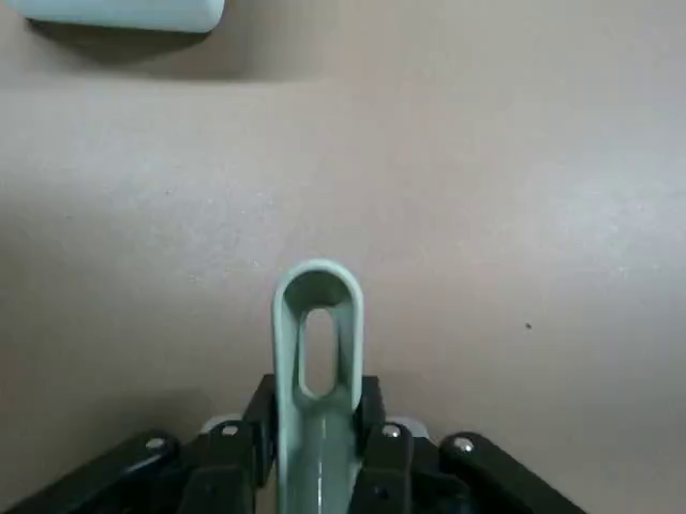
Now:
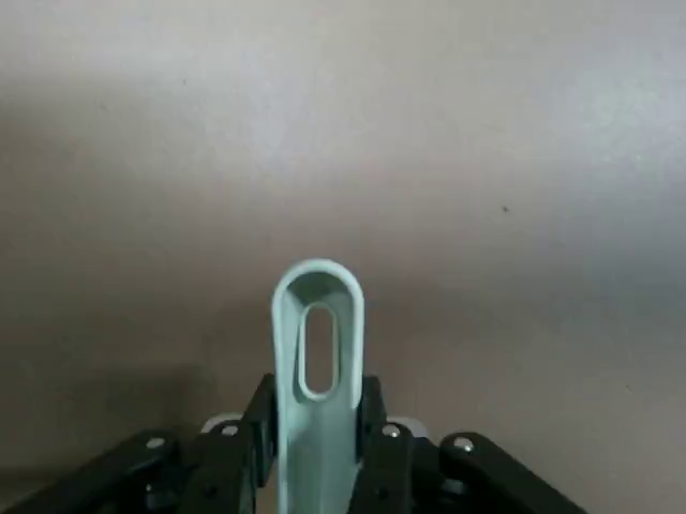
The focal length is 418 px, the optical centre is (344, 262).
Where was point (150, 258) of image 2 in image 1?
[110, 399]
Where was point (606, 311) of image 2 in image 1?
[658, 441]
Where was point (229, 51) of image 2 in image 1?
[220, 161]
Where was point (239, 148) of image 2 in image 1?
[228, 263]
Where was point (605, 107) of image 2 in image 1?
[611, 217]
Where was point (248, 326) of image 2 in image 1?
hidden
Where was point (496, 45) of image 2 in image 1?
[497, 158]
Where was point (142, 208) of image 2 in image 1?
[105, 335]
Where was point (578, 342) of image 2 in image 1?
[635, 483]
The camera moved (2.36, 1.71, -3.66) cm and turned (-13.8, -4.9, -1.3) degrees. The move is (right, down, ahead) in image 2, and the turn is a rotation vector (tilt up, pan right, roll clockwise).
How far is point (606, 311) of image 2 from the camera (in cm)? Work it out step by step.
Match in image 1: (658, 441)
Lens distortion: small
Without the rotation = (658, 441) rotated by (13.8, 4.9, 1.3) degrees = (688, 346)
Parallax in x = 688 - 606 = 82 px
Pixels from centre = 688 - 344 = 344 px
Depth = (focal length * move right - pixels from centre * move ahead) / parallax = (418 * 2.36 - 344 * (-3.66)) / 82 = (986.48 - (-1259.04)) / 82 = 2245.52 / 82 = 27.4 cm
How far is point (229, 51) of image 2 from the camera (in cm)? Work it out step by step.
Match in image 1: (220, 161)
Lens distortion: small
Without the rotation = (220, 161) rotated by (13.8, 4.9, 1.3) degrees = (252, 46)
Parallax in x = 252 - 229 = 23 px
Pixels from centre = 252 - 344 = -92 px
Depth = (focal length * move right - pixels from centre * move ahead) / parallax = (418 * 2.36 - (-92) * (-3.66)) / 23 = (986.48 - 336.72) / 23 = 649.76 / 23 = 28.3 cm
